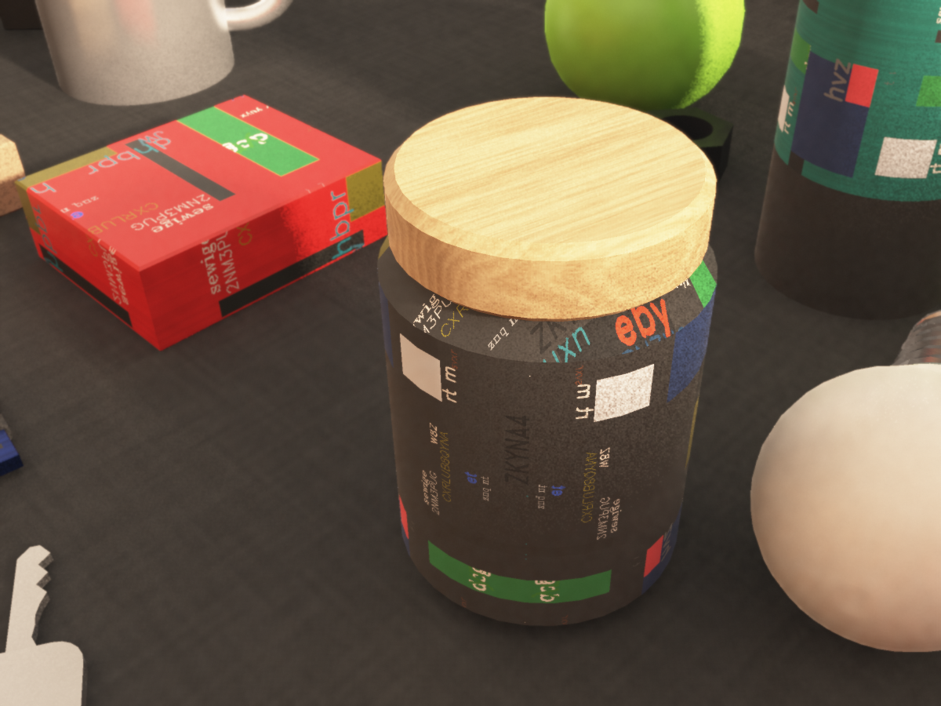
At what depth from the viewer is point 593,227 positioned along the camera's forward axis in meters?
0.16

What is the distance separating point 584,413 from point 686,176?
0.144 ft

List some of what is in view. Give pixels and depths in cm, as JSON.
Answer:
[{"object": "jar", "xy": [545, 350], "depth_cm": 16.4}]

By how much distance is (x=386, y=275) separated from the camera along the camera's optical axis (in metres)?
0.18

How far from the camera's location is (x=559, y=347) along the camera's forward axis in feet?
0.54

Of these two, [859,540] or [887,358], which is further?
[887,358]

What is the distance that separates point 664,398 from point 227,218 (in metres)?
0.16

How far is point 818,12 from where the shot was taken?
26.2 cm

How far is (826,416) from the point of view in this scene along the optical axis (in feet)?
0.62

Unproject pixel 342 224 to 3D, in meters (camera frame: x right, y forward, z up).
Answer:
(-0.041, 0.322, 0.041)

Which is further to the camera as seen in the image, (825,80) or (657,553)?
(825,80)

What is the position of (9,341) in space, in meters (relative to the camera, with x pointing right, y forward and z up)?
(-0.137, 0.298, 0.003)

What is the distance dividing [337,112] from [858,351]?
0.772ft

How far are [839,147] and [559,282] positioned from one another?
5.89 inches

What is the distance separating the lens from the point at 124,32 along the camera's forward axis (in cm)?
41.0

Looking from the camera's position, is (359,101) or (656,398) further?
(359,101)

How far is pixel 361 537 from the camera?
0.769 ft

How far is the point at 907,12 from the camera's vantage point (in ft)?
0.80
